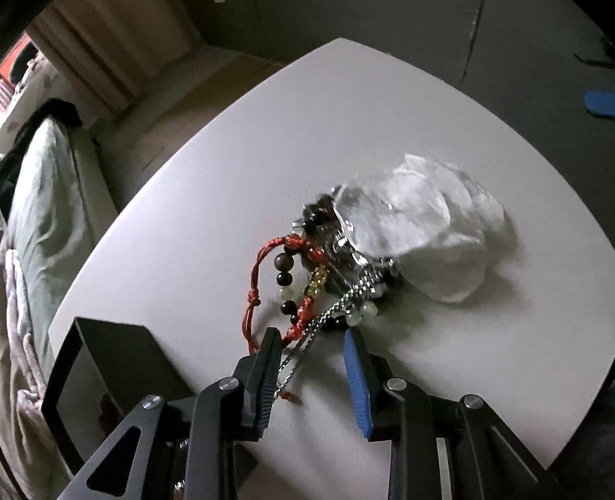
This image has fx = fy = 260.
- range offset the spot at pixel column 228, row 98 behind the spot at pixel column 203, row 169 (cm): 68.4
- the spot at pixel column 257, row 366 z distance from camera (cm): 8.4
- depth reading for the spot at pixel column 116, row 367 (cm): 9.0
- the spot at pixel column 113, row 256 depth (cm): 16.7
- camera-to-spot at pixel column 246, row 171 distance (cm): 16.3
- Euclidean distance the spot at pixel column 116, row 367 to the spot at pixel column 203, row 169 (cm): 14.1
